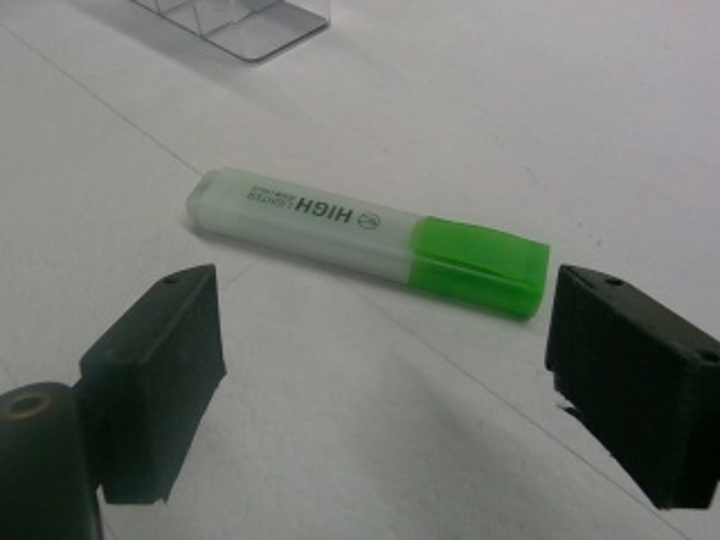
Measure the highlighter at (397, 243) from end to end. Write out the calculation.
True size: about 11.7 cm
Edge pixels: (195, 187), (544, 285)
Size in the image = sqrt((544 - 195)^2 + (285 - 187)^2) = 362 px
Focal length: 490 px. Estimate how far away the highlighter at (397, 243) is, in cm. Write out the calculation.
Distance = focal length * true size / size in the image = 490 * 11.7 / 362 = 15.8 cm
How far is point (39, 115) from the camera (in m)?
0.227
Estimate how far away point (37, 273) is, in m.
0.168
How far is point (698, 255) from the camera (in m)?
0.161
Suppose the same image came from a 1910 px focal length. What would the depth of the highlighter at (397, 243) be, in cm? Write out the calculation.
Distance = focal length * true size / size in the image = 1910 * 11.7 / 362 = 61.7 cm
